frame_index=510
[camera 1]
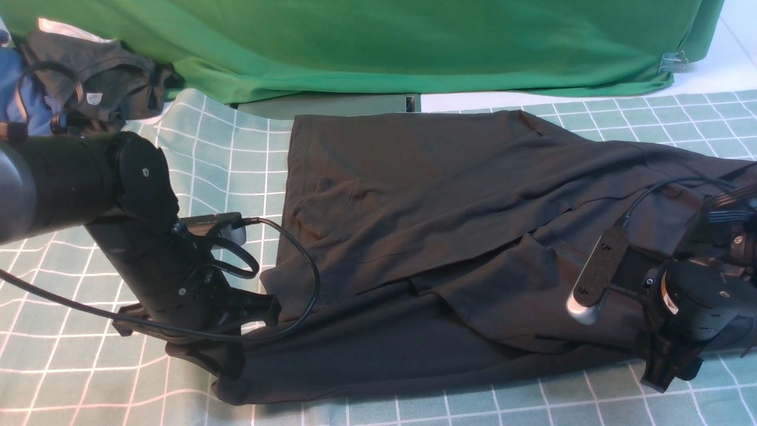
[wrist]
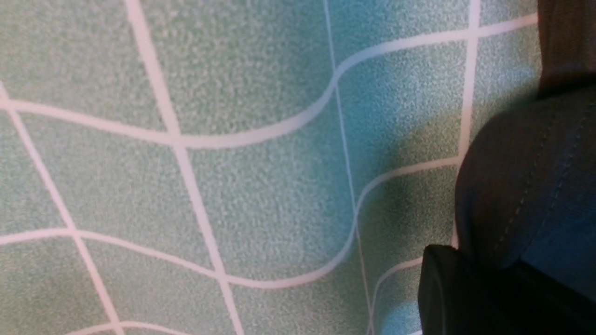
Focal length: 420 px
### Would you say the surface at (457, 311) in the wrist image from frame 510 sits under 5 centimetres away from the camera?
no

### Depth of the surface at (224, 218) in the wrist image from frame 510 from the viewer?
The distance between the lens and the surface at (224, 218) in the wrist image from frame 510 is 10.8 centimetres.

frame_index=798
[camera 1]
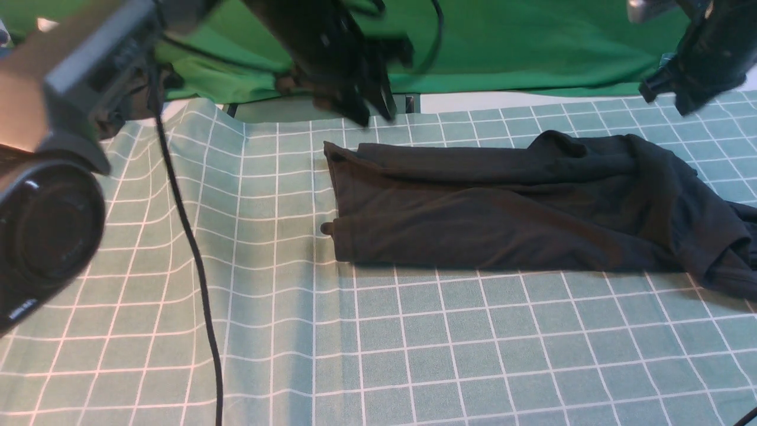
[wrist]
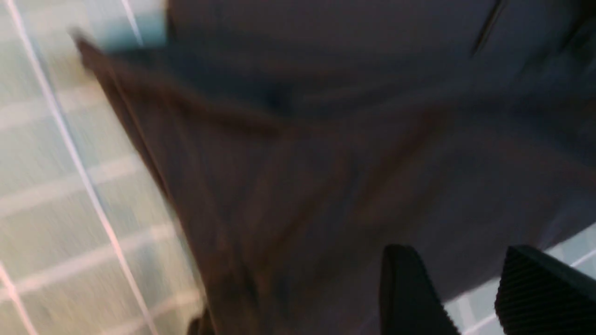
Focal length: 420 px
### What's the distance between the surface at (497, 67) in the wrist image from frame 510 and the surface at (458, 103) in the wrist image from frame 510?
The estimated distance from the surface at (458, 103) in the wrist image from frame 510 to the surface at (497, 67) in the wrist image from frame 510 is 1.4 centimetres.

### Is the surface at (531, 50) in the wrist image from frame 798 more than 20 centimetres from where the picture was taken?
yes

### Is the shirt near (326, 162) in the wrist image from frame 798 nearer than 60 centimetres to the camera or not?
yes

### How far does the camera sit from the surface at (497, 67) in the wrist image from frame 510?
The range from the camera to the surface at (497, 67) in the wrist image from frame 510 is 11.4 centimetres.

